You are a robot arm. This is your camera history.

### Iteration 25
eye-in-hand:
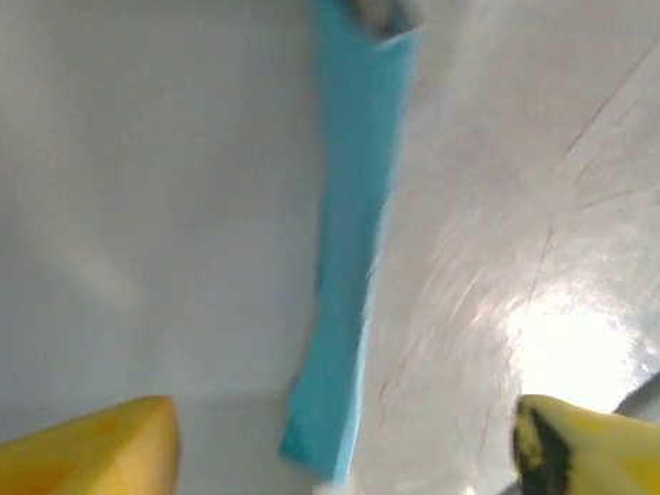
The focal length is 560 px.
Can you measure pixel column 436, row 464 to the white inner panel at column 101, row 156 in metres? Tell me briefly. Close to 0.183 m.
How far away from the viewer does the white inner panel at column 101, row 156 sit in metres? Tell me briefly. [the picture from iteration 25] Depth: 0.105 m.

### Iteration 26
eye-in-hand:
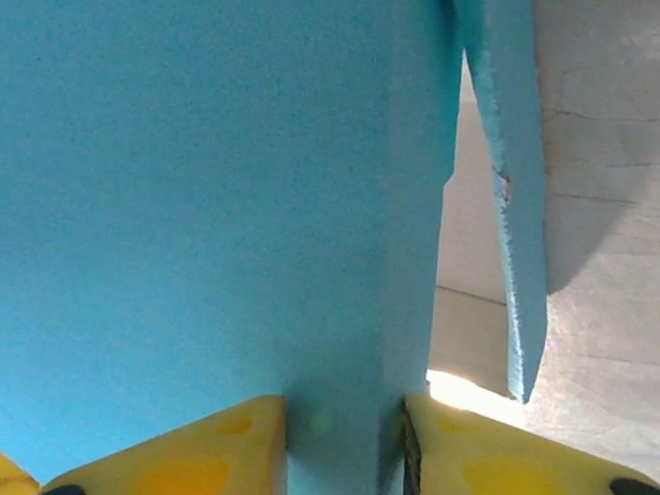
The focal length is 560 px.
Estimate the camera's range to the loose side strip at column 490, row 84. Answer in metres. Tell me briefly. Estimated at 0.089 m.
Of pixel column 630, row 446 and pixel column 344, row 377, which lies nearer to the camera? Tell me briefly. It looks like pixel column 344, row 377 is nearer.
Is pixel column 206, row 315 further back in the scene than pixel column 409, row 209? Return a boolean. True

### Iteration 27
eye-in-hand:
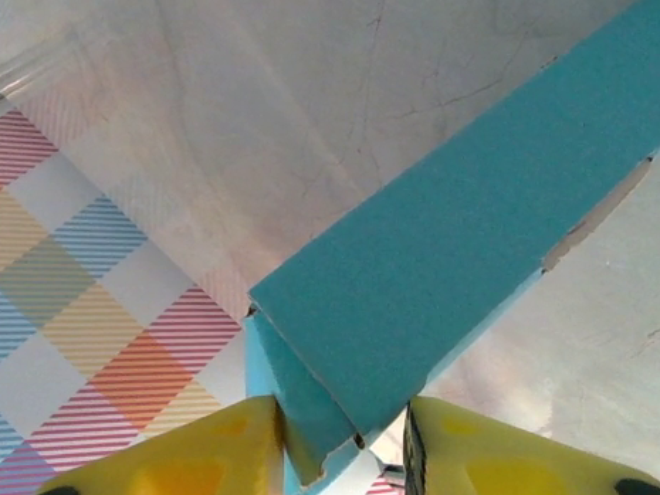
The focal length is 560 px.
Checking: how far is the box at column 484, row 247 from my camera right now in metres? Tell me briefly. Depth: 0.095 m.
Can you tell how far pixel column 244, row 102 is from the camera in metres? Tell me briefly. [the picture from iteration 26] It's 0.081 m away.
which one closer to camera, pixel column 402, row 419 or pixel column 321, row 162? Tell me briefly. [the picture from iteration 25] That's pixel column 321, row 162.
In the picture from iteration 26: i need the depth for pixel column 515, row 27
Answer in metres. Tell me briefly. 0.090 m, roughly.
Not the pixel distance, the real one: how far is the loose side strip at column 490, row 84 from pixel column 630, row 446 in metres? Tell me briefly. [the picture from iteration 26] I get 0.175 m.
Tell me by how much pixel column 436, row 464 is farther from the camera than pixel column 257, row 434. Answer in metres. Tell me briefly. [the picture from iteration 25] Just about 0.041 m.
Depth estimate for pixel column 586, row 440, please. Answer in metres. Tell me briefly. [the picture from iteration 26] 0.221 m from the camera.
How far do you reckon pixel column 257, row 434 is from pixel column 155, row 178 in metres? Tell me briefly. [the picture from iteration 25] It comes to 0.108 m.
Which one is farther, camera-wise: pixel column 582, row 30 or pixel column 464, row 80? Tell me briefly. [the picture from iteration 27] That would be pixel column 464, row 80.
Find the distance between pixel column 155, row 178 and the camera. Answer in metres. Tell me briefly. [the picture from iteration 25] 0.110 m from the camera.
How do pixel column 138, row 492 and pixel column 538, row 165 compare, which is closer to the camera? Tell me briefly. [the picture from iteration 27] Closer: pixel column 138, row 492
